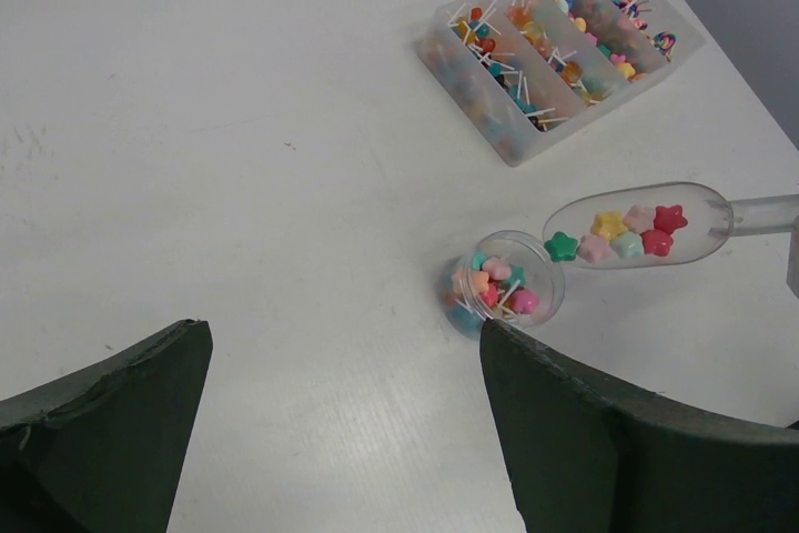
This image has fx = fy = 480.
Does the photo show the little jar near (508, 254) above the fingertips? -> yes
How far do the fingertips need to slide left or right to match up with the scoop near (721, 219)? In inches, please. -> right 9.9 in
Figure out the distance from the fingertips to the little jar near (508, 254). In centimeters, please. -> 28.8 cm
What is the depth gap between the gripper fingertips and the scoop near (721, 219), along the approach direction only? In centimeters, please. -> 14.9 cm
